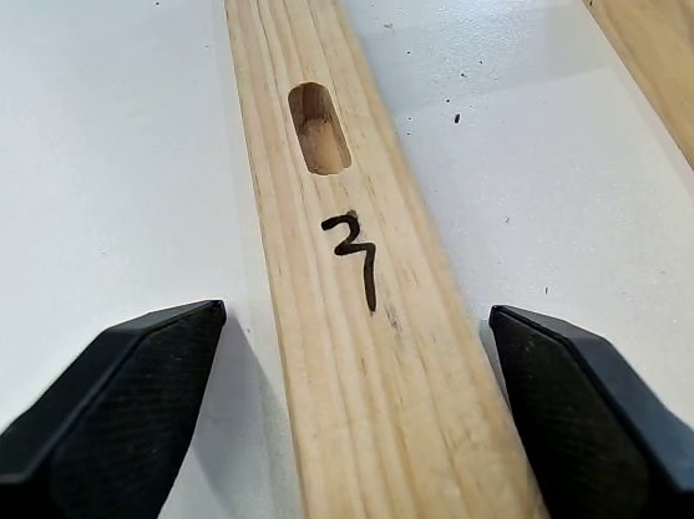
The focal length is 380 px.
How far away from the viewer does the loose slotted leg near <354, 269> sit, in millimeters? 82
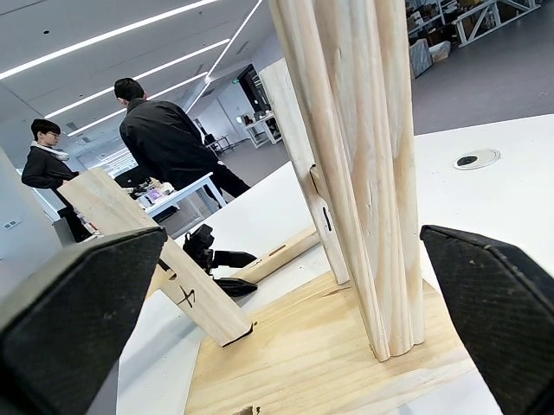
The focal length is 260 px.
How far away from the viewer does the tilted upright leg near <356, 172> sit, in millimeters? 116
